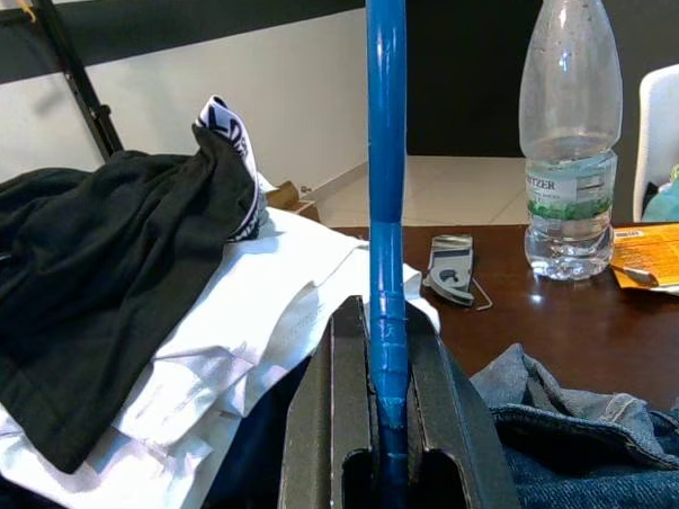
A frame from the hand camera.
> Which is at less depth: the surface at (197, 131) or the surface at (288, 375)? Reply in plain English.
Closer: the surface at (288, 375)
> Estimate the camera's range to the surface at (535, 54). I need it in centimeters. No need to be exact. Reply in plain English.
Around 36cm.
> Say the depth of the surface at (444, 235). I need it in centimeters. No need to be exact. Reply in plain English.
52cm or so.
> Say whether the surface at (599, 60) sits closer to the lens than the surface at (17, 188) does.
No.
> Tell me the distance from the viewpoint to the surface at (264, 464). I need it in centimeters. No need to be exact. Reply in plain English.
Somewhere near 24cm.
